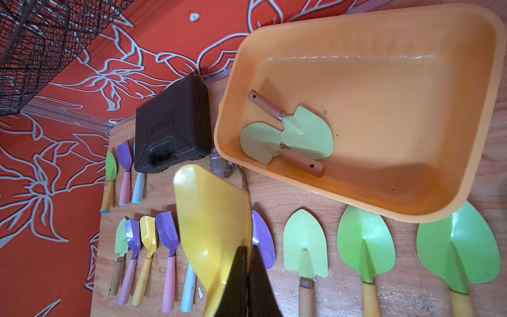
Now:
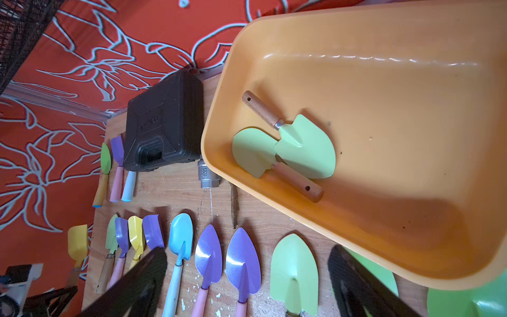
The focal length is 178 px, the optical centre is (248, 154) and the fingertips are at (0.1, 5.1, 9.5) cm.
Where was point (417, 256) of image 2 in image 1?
[405, 207]
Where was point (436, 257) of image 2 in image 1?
[419, 205]
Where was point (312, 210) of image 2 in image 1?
[317, 182]
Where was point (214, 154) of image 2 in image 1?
[226, 146]
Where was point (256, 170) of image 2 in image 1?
[264, 158]
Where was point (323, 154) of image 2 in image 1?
[322, 138]
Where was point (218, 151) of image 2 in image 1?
[229, 144]
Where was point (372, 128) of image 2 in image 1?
[361, 113]
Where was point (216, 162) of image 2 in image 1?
[229, 153]
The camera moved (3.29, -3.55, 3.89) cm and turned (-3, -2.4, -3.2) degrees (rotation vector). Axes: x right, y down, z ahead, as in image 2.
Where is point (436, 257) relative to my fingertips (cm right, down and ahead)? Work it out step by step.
Match in image 1: (419, 205)
Lens distortion: small
Corrected for the turn = (419, 205) rotated by (3, 2.4, 3.2) degrees = (428, 207)
Shift in y = 207 − 257 = -50 px
Pixels from centre = 207 − 154 = 53 px
Depth = (focal length × move down − pixels from centre × move ahead) ÷ shift = (178 × (-3.55) − 53 × 3.89) ÷ (-50) = (-631.9 − 206.17) ÷ (-50) = -838.07 ÷ (-50) = 16.8 cm
Right of the camera ≈ 17.8 cm
Down from the camera ≈ 9.1 cm
Offset = (right, down, depth) − fingertips = (17.8, 9.1, 16.8) − (0.1, 5.1, 9.5) = (17.7, 4.0, 7.3) cm
Would the fingertips close on that exact spot? no
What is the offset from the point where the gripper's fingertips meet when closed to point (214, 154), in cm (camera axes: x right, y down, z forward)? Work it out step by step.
Match in image 1: (226, 146)
Lens distortion: small
Corrected for the turn = (226, 146) rotated by (3, 2.4, 3.2) degrees = (234, 136)
Shift in x = 234 − 214 = 20 px
Pixels from centre = 234 − 248 = -14 px
Depth = (focal length × move right − pixels from centre × move ahead) ÷ shift = (178 × 3.29 − (-14) × 3.89) ÷ 20 = (585.62 − (-54.46)) ÷ 20 = 640.08 ÷ 20 = 32.0 cm
Right of the camera ≈ -6.0 cm
Down from the camera ≈ -0.1 cm
Offset = (right, down, depth) − fingertips = (-6.0, -0.1, 32.0) − (0.1, 5.1, 9.5) = (-6.1, -5.2, 22.5) cm
Would the fingertips close on that exact spot? no
